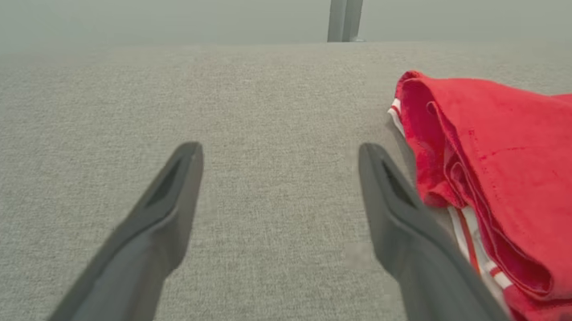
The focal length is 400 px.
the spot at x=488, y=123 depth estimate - 24.6 centimeters
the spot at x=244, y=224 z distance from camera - 23.0 centimeters
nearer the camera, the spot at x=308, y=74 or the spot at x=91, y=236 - the spot at x=91, y=236
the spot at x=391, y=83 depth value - 36.5 centimeters
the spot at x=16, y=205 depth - 23.4 centimeters
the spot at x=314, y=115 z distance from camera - 31.6 centimeters
